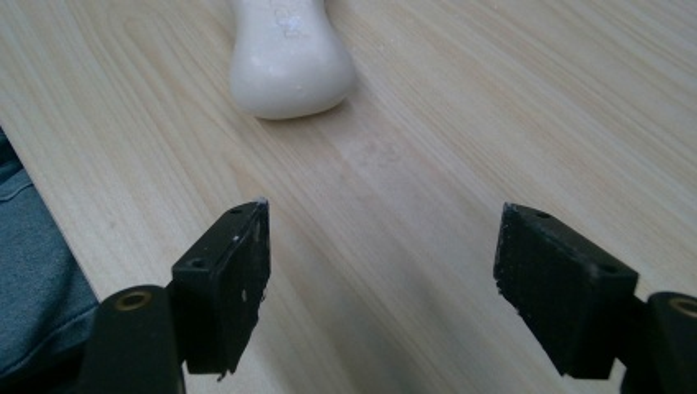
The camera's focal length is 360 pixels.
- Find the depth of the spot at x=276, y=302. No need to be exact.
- 5 in
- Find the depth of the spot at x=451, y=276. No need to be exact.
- 5 in
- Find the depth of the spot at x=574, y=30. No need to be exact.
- 7 in
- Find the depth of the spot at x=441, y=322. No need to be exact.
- 5 in
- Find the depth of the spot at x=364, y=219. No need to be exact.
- 6 in
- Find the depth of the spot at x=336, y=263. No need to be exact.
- 5 in
